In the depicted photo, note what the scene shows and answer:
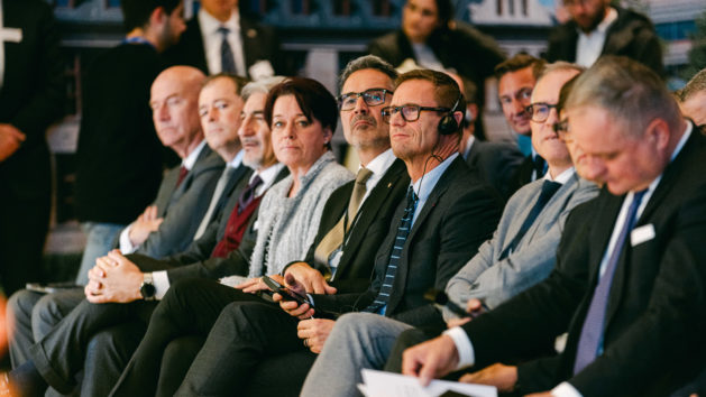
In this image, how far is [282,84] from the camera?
7.61 metres

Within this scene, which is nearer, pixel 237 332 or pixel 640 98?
pixel 640 98

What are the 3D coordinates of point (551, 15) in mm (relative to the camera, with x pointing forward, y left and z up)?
(12859, -1436, 1327)

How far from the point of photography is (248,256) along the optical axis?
7586 millimetres

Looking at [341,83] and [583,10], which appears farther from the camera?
[583,10]

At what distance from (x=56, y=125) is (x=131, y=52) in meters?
2.31

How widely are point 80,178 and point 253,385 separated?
5228 mm

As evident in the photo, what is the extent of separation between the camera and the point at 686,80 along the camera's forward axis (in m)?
10.6

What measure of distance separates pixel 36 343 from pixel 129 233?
69.5 inches

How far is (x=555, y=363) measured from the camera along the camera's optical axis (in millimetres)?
4227

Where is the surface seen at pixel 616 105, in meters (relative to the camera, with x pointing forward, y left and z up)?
(3.83, -0.57, 0.20)

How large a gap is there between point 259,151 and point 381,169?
63.8 inches

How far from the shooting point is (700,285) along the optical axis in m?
3.58

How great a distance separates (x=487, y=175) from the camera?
8492mm

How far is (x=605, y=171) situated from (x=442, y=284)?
4.94 ft

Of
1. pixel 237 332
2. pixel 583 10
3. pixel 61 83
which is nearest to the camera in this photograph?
pixel 237 332

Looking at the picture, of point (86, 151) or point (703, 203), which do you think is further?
point (86, 151)

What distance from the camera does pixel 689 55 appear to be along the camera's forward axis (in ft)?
35.6

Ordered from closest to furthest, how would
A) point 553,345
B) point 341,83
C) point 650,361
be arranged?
point 650,361, point 553,345, point 341,83

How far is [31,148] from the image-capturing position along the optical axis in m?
11.5

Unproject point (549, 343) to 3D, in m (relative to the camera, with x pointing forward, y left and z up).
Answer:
(4.57, -0.50, -0.37)

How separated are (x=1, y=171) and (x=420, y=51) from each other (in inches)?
112

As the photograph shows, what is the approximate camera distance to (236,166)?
28.9 feet
